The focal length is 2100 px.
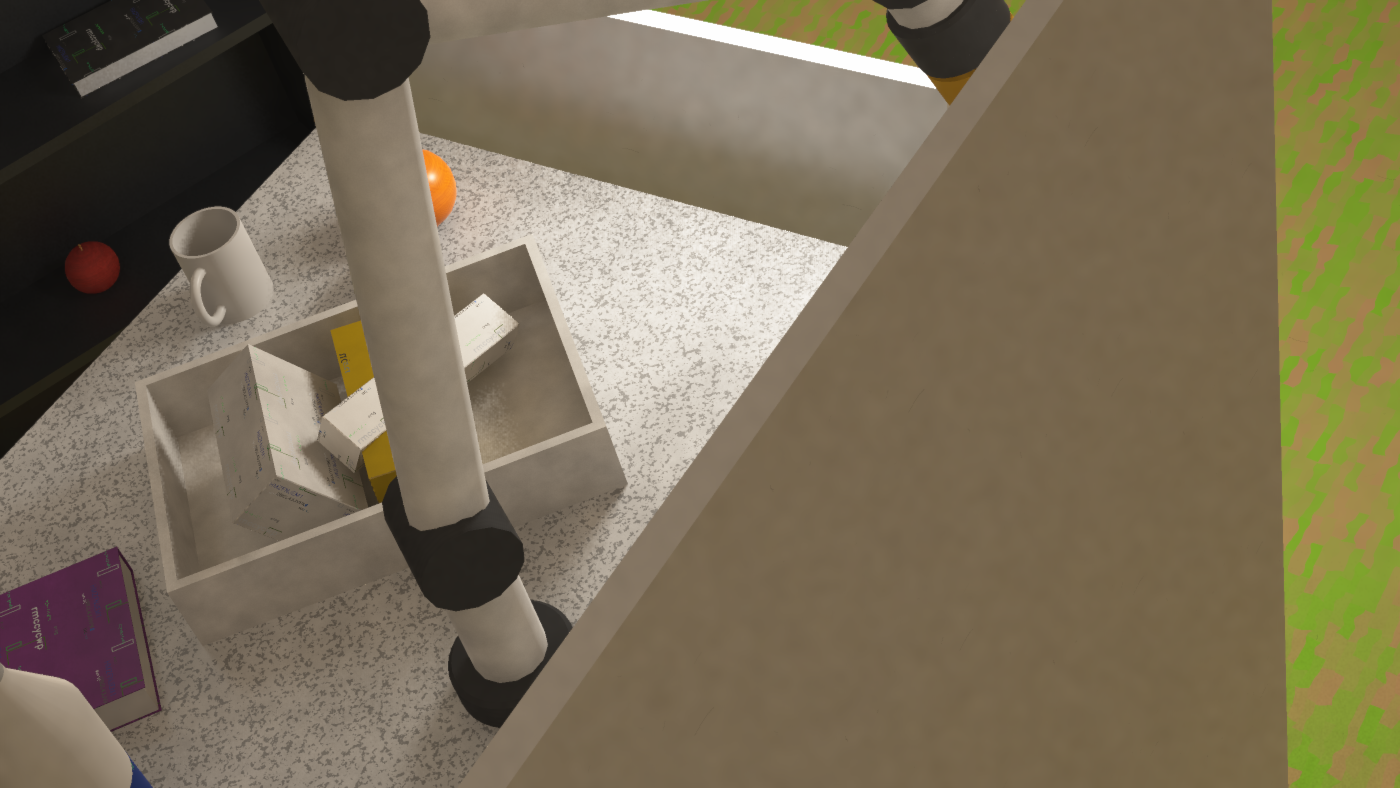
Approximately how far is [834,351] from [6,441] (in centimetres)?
214.3

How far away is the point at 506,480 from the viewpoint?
1.73 m

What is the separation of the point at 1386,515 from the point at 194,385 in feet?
4.59

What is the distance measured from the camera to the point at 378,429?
1767 mm

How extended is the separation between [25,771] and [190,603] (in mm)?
333

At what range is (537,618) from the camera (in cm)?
162.0

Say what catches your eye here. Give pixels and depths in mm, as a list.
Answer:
- mug (221,267): 1971 mm

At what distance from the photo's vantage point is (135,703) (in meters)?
1.70

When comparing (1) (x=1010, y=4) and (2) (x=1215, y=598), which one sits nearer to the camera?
(2) (x=1215, y=598)

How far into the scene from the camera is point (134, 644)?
1.73m

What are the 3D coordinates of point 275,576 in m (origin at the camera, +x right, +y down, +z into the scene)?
(-0.349, 0.150, 1.724)

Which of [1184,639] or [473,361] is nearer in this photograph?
[1184,639]

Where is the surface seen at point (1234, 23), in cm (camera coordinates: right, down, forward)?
(35.8, -24.8, 140.6)

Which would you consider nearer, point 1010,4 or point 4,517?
point 4,517

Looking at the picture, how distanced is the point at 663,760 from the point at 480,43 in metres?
1.25

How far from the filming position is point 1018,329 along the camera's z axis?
4.035ft

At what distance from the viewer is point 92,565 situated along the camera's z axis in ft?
5.89

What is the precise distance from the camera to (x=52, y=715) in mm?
1402
